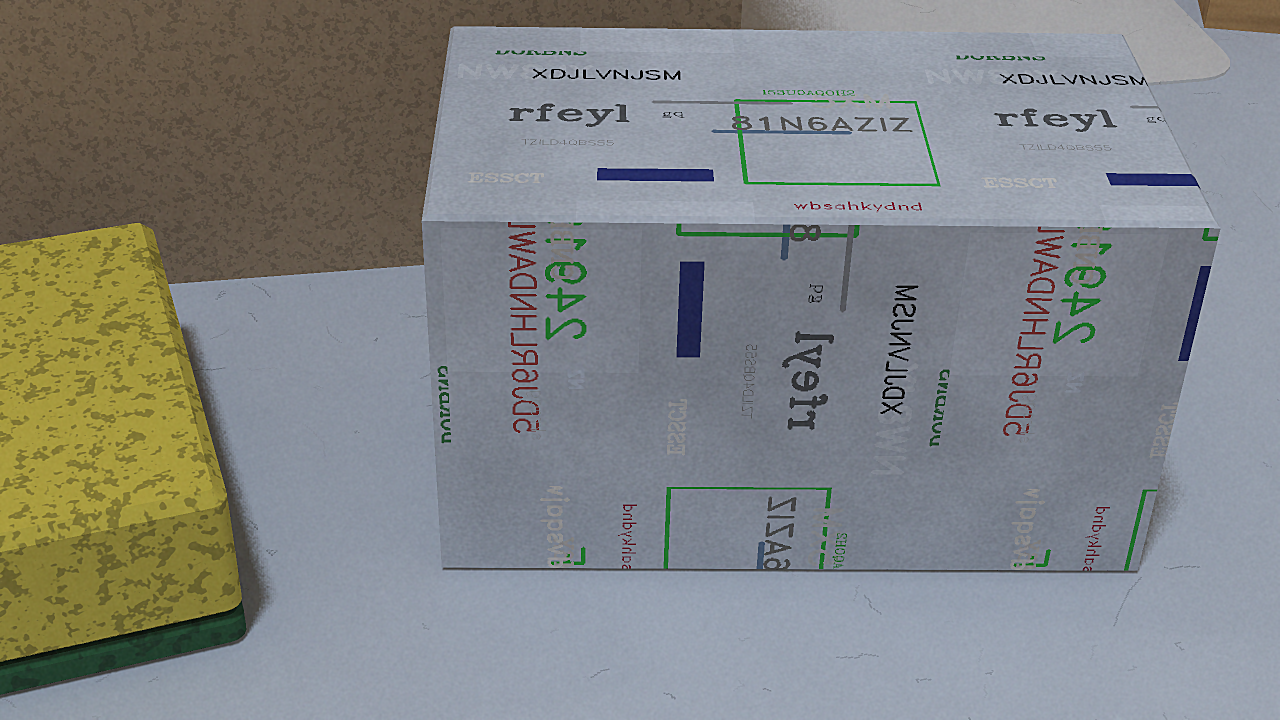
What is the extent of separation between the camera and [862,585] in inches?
12.54

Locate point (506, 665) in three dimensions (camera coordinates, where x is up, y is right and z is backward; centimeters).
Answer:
(-5.0, -2.2, -30.1)

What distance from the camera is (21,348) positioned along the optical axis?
31.5 centimetres

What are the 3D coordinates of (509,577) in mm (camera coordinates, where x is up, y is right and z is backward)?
(-37, -22, -318)

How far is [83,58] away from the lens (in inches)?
14.01

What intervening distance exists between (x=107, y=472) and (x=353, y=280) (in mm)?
110

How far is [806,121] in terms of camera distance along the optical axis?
303mm

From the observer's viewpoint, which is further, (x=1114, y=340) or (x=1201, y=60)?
(x=1201, y=60)

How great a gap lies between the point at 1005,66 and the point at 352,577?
0.143m

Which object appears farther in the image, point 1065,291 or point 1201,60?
point 1201,60

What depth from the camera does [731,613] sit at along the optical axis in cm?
31.2

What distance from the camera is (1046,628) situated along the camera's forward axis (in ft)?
1.020

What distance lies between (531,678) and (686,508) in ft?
0.127

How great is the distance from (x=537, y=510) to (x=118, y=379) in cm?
7.3

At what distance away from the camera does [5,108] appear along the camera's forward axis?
35.9cm

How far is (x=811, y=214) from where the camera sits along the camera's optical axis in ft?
0.918
